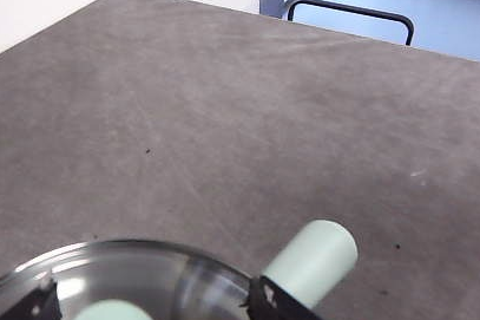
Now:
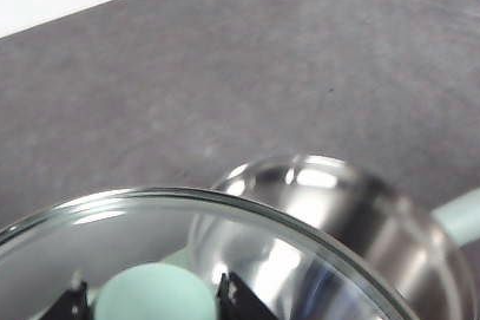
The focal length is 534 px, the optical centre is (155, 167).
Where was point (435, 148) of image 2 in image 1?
[271, 180]
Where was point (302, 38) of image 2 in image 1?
[106, 104]
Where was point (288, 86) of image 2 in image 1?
[100, 161]
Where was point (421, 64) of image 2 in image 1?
[235, 97]
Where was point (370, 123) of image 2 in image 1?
[198, 174]
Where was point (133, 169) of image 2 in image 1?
out of view
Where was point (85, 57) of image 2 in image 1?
out of view
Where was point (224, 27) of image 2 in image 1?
[17, 116]
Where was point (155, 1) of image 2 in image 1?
out of view
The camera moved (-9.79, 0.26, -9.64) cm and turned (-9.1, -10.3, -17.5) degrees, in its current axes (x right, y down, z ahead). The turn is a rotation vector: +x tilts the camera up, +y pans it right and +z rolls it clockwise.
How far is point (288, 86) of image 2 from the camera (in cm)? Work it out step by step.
In image 1: (100, 161)
Lens distortion: small
With the camera's turn undone = (100, 161) rotated by (9.1, 10.3, 17.5) degrees = (212, 75)
Parallax in x = 212 - 288 = -76 px
Pixels from centre = 212 - 155 = 57 px
Depth = (focal length * move right - pixels from centre * move ahead) / parallax = (534 * (-9.79) - 57 * (-9.64)) / (-76) = (-5227.86 - (-549.48)) / (-76) = -4678.38 / (-76) = 61.6 cm
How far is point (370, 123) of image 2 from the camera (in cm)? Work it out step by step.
In image 1: (198, 174)
Lens distortion: small
With the camera's turn undone = (198, 174) rotated by (9.1, 10.3, 17.5) degrees = (305, 117)
Parallax in x = 305 - 370 = -65 px
Pixels from centre = 305 - 155 = 150 px
Depth = (focal length * move right - pixels from centre * move ahead) / parallax = (534 * (-9.79) - 150 * (-9.64)) / (-65) = (-5227.86 - (-1446)) / (-65) = -3781.86 / (-65) = 58.2 cm
